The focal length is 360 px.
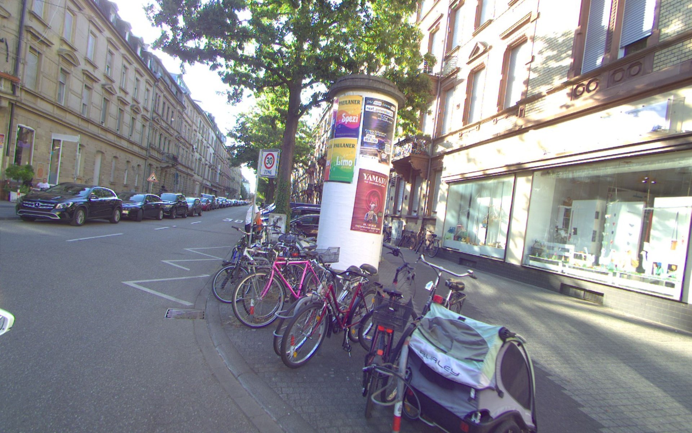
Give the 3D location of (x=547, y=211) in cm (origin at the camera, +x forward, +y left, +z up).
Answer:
(1056, -593, 42)

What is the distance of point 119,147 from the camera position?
2959 cm

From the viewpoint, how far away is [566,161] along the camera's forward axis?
901cm

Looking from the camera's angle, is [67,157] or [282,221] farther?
[67,157]

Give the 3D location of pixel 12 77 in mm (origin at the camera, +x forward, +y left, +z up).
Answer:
(15889, 14978, 6409)

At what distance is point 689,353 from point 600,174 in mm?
5155

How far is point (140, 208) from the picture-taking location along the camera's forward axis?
17.8 metres

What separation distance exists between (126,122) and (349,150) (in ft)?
103

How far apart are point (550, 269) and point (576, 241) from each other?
1.09m

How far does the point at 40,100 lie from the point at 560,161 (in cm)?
2472

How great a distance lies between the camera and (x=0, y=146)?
54.8 ft

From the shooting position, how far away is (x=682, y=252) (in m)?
7.16

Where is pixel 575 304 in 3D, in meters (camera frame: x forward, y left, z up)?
(7.89, -5.05, -1.67)

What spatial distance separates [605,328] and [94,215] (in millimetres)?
16404

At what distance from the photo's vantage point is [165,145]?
141 feet

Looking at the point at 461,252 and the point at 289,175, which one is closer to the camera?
the point at 289,175

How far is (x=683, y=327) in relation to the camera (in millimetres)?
6393

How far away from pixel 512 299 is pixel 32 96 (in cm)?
2410

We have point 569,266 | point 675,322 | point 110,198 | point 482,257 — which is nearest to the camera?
point 675,322

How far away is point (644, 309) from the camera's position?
7042 mm

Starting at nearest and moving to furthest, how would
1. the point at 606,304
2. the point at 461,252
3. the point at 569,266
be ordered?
the point at 606,304
the point at 569,266
the point at 461,252

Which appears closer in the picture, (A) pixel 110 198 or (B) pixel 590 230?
(B) pixel 590 230

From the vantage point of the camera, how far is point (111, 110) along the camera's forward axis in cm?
2766
